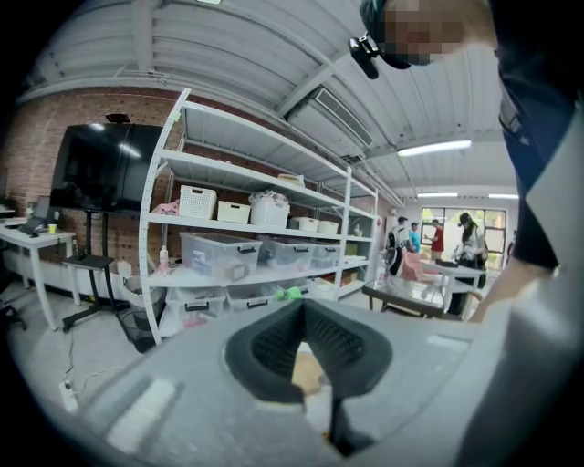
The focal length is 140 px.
Q: what depth is the surface at 336,191 at
Report lengths in m.
A: 2.53 m
Q: 0.5 m — is the surface at 232,244 closer than that to the camera?
A: nope
Q: camera to the surface at 303,134 distance pls
Report lengths in m.
A: 1.84 m
Q: Estimate the extra distance from the camera to the surface at 268,235 compared with the surface at 252,264. Report lengths in m.
A: 0.60 m
Q: Find the distance between the surface at 327,133 and the camera. Report lengths in m.
A: 1.85 m
Q: Can you measure the surface at 252,264 to the surface at 232,244? Report lengths in m.
A: 0.33 m
Q: Is the surface at 372,165 more distant from the camera than 2 m?
A: yep
